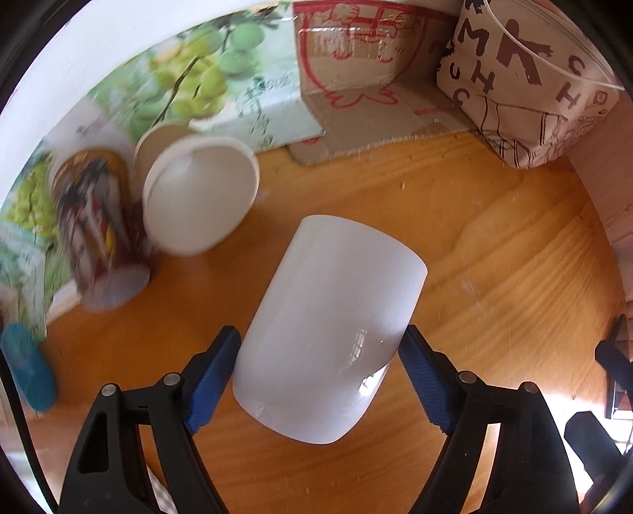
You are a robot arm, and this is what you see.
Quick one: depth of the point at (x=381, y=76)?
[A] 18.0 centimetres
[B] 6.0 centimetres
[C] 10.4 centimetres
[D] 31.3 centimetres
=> A
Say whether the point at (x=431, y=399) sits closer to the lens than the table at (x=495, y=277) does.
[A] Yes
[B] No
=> A
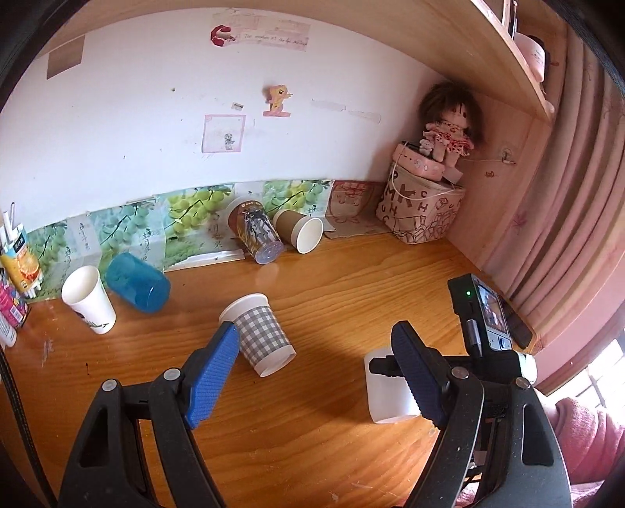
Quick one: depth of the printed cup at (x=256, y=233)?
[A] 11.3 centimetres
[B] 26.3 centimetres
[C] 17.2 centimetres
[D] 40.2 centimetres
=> D
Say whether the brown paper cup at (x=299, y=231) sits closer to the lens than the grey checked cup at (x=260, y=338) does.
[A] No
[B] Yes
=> A
